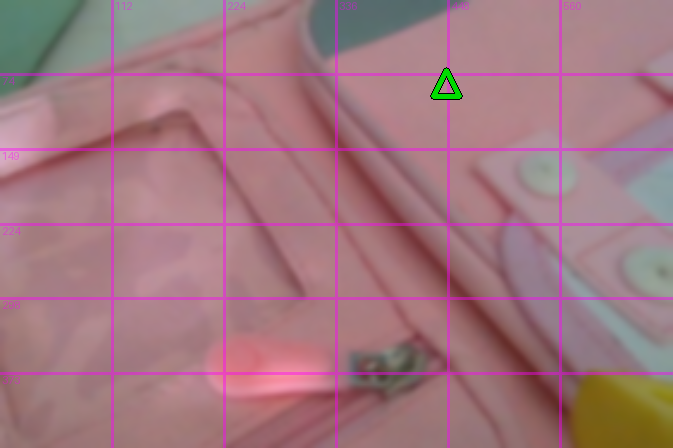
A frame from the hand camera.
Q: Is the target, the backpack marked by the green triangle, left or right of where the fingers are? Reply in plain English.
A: The side of the gripper that the backpack marked by the green triangle is on is the right.
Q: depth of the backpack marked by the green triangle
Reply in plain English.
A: From the lens, the backpack marked by the green triangle is about 17.1 centimeters away.
